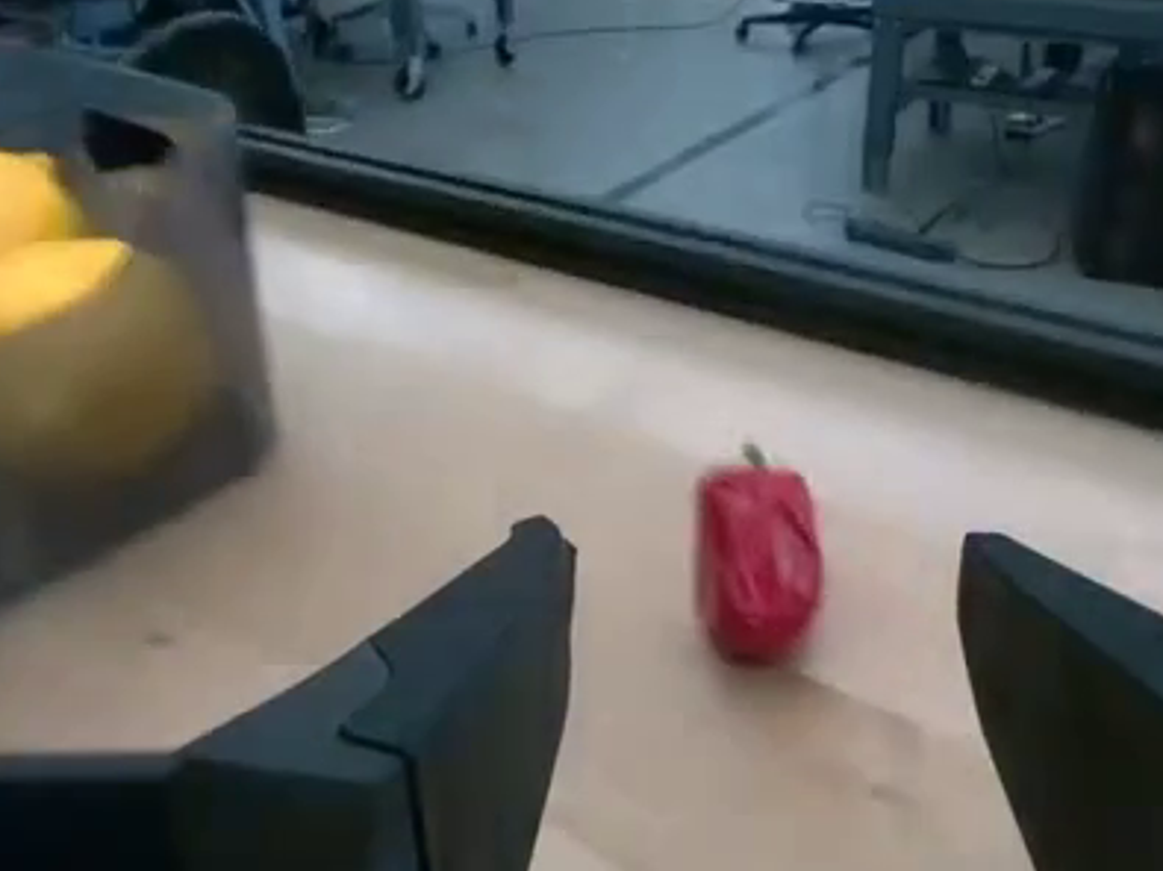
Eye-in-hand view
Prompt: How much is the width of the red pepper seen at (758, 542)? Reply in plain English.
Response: The breadth of the red pepper seen at (758, 542) is about 2.3cm.

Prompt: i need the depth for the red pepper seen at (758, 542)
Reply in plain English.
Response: From where the picture was taken, the red pepper seen at (758, 542) is about 17.9cm away.

